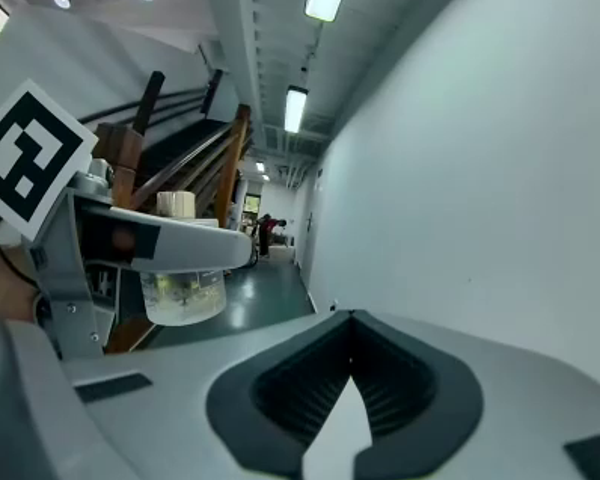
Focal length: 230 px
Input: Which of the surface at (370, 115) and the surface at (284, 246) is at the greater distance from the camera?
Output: the surface at (284, 246)
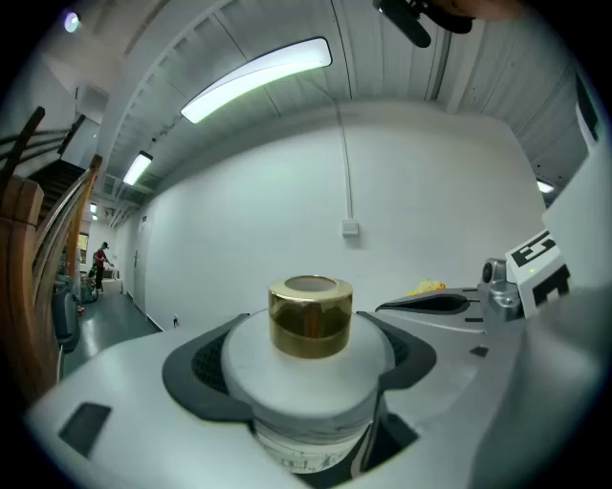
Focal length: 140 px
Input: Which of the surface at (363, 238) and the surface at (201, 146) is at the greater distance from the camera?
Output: the surface at (201, 146)
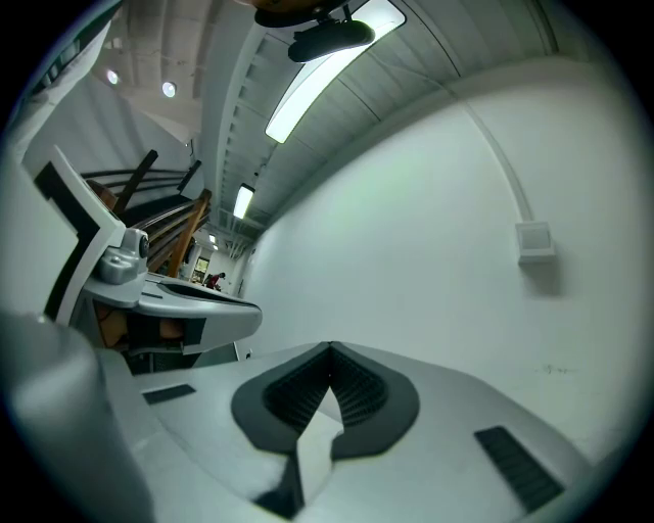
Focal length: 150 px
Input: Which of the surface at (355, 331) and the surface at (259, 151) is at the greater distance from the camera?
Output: the surface at (259, 151)
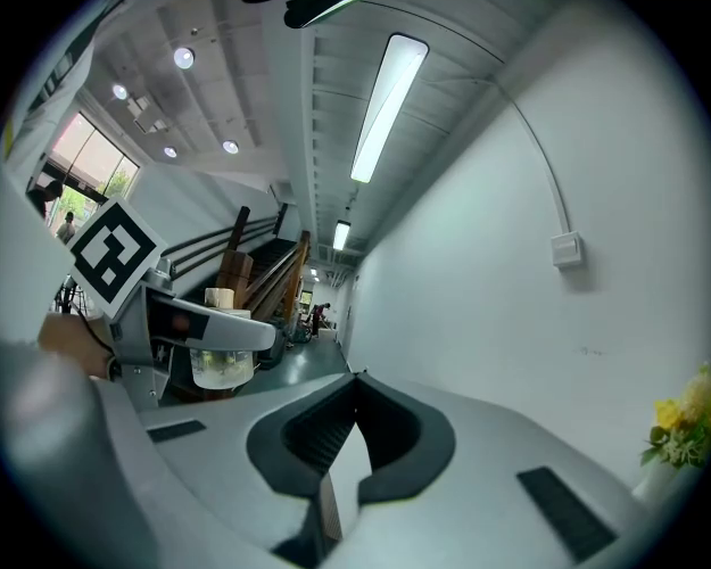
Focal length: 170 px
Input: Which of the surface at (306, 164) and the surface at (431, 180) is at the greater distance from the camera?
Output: the surface at (306, 164)
